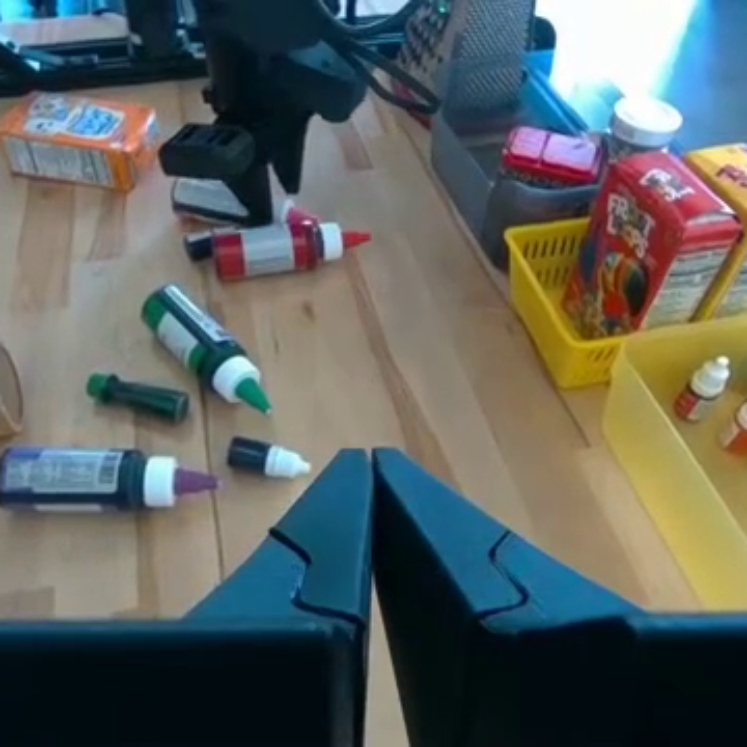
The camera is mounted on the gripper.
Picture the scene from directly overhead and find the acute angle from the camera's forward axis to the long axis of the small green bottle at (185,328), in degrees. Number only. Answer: 49
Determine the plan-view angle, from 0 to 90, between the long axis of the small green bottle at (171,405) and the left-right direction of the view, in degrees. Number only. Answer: 16
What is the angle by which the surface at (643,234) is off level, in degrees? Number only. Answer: 89
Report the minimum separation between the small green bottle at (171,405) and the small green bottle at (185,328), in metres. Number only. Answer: 0.014
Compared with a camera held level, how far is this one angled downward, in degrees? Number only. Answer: 50
